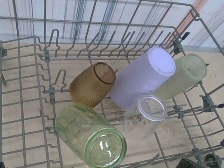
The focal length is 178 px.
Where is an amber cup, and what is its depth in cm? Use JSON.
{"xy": [91, 84], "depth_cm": 32.4}
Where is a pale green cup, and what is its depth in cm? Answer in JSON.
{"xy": [181, 81], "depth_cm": 35.7}
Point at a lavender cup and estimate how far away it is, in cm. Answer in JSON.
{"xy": [143, 77], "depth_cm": 31.7}
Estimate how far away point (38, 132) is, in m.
0.376
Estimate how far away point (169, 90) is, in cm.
39.3
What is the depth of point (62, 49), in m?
0.502
